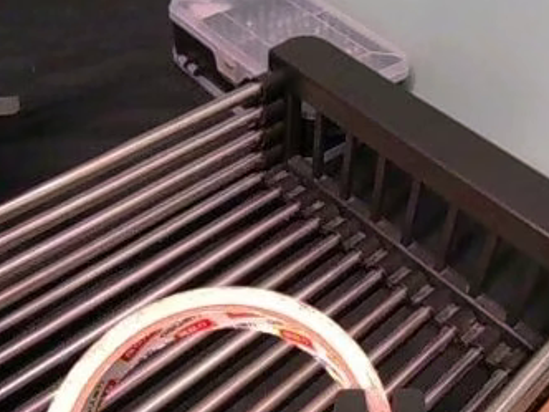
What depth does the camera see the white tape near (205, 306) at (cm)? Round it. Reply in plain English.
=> The depth is 19 cm.
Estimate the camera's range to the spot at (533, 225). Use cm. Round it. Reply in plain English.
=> I'd estimate 25 cm.
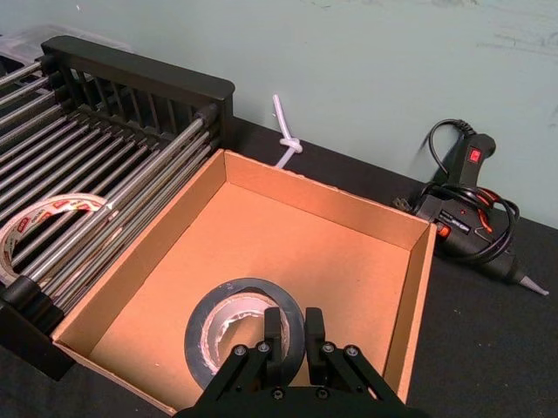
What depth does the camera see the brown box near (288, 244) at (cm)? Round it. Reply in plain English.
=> The depth is 30 cm.
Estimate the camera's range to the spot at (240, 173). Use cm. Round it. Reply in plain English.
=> I'd estimate 33 cm.
